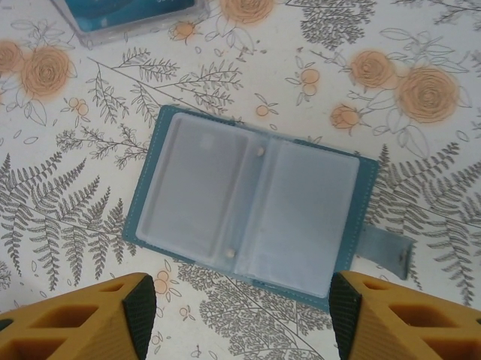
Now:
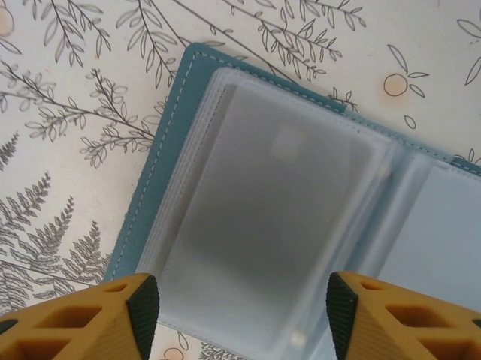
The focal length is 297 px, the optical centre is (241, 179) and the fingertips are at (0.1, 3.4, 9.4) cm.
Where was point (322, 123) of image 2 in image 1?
[223, 130]
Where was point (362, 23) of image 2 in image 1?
[241, 86]
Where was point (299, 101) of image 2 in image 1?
[212, 122]
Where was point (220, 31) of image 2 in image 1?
[177, 99]
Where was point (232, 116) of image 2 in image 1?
[181, 133]
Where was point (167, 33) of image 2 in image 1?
[153, 103]
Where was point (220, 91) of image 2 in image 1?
[174, 122]
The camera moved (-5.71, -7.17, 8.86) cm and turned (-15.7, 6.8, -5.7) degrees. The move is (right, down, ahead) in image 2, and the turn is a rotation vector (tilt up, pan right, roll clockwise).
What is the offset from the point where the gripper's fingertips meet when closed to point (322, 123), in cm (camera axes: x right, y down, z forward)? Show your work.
In image 1: (223, 130)
Lens distortion: small
With the camera's turn undone = (223, 130) rotated by (15.7, -6.8, 5.7) degrees = (194, 35)
Shift in x = 194 - 322 = -128 px
Pixels from centre = 194 - 241 = -47 px
Depth = (focal length × move right - pixels from centre × move ahead) / shift = (297 × (-5.71) - (-47) × 8.86) / (-128) = (-1695.87 - (-416.42)) / (-128) = -1279.45 / (-128) = 10.0 cm
Right of the camera = (x - centre x) × depth / focal length = (322 - 241) × 10.0 / 297 = 2.7 cm
Down from the camera = (y - centre y) × depth / focal length = (123 - 179) × 10.0 / 297 = -1.9 cm
Offset = (right, down, depth) - fingertips = (2.7, -1.9, 10.0) - (0.1, 3.4, 9.4) = (2.6, -5.3, 0.6) cm
Is that point where the fingertips would close? no
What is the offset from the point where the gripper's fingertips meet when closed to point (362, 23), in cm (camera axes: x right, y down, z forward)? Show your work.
In image 1: (241, 86)
Lens distortion: small
With the camera's turn undone = (241, 86) rotated by (15.7, -6.8, 5.7) degrees = (218, -17)
Shift in x = 218 - 362 = -144 px
Pixels from centre = 218 - 241 = -23 px
Depth = (focal length × move right - pixels from centre × move ahead) / shift = (297 × (-5.71) - (-23) × 8.86) / (-144) = (-1695.87 - (-203.78)) / (-144) = -1492.09 / (-144) = 10.4 cm
Right of the camera = (x - centre x) × depth / focal length = (362 - 241) × 10.4 / 297 = 4.2 cm
Down from the camera = (y - centre y) × depth / focal length = (23 - 179) × 10.4 / 297 = -5.5 cm
Offset = (right, down, depth) - fingertips = (4.2, -5.5, 10.4) - (0.1, 3.4, 9.4) = (4.1, -8.9, 1.0) cm
Is that point where the fingertips would close? no
